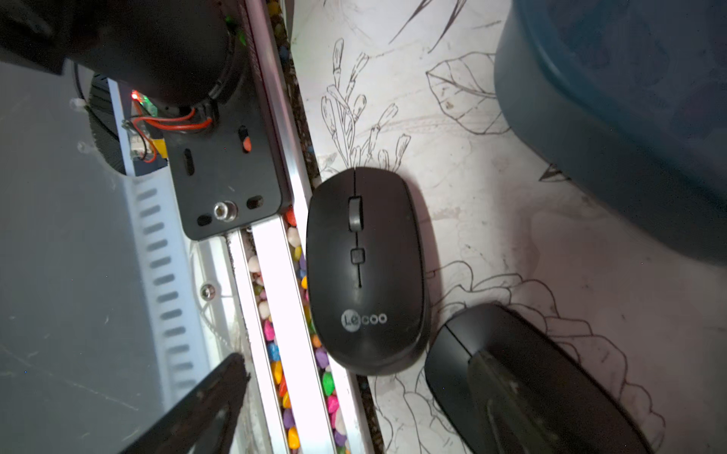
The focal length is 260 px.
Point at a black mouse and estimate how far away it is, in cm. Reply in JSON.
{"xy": [367, 282], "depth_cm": 11.1}
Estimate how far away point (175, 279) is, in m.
0.166
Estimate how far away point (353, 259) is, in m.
0.113
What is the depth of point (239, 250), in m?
0.159
